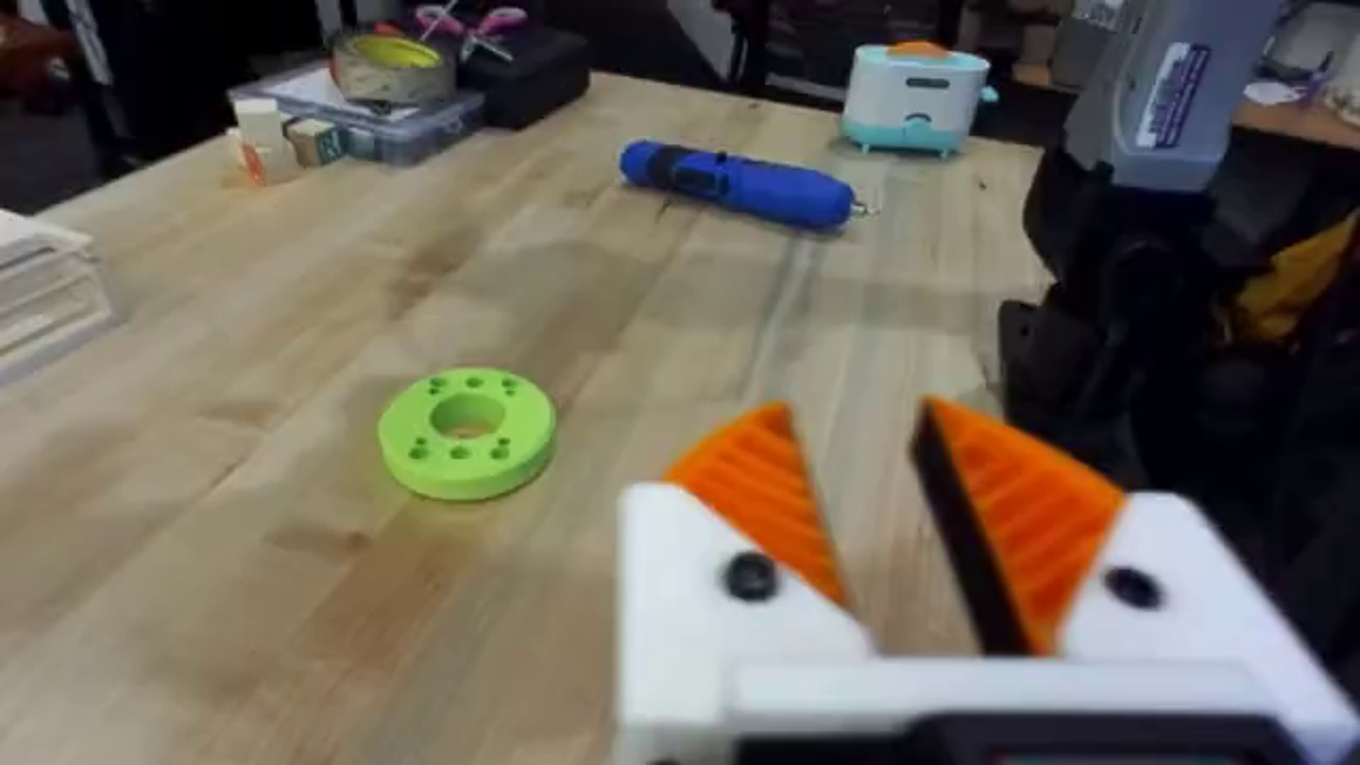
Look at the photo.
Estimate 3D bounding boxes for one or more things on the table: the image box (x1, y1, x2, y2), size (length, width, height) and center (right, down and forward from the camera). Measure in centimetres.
1. green plastic ring: [378, 368, 555, 502], [8.3, 8.2, 2.1], [-10.9, 2.9, 39.9] cm

